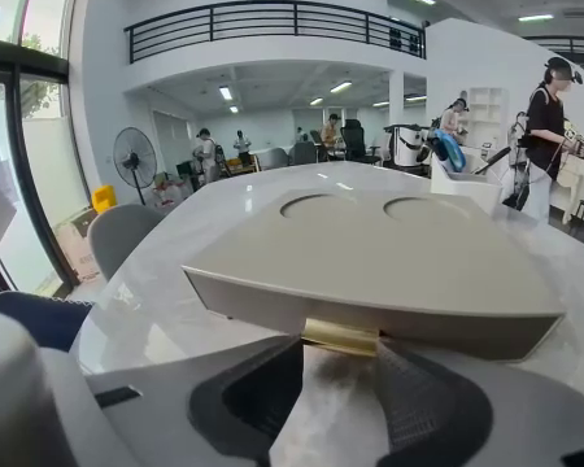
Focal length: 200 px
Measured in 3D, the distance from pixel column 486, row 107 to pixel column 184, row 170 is 6.44m.
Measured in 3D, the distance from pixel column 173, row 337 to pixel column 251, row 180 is 0.61m.
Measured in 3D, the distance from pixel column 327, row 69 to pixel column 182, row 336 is 5.10m.
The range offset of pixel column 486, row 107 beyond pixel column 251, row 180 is 1.19m.
